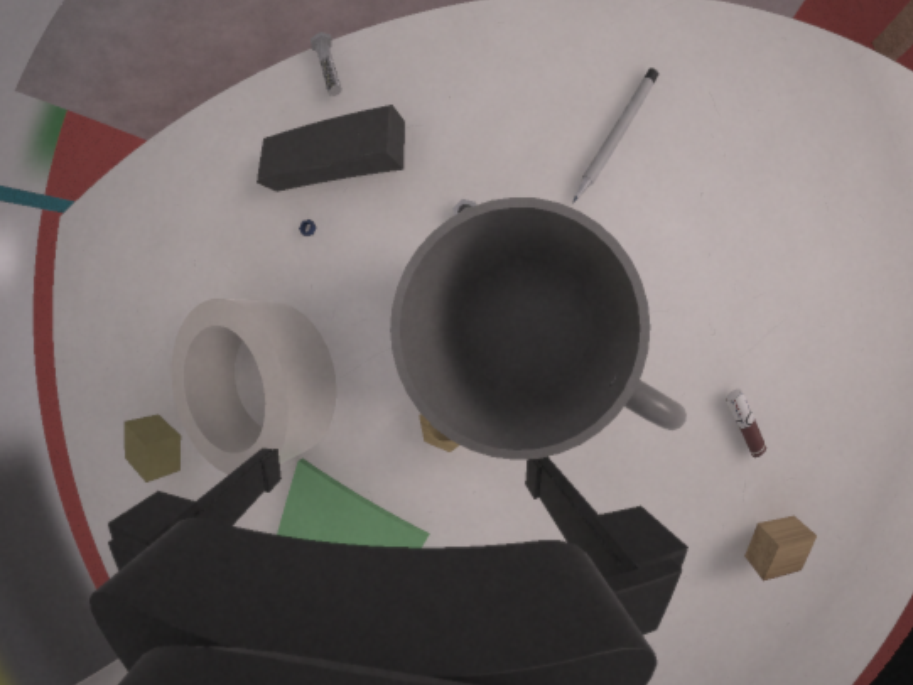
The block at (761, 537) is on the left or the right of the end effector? right
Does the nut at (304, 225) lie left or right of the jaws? left
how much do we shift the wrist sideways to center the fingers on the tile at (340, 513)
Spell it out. forty-six millimetres to the left
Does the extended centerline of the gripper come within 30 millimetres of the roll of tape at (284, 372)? no
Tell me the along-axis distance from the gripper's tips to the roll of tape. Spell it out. thirty-one millimetres
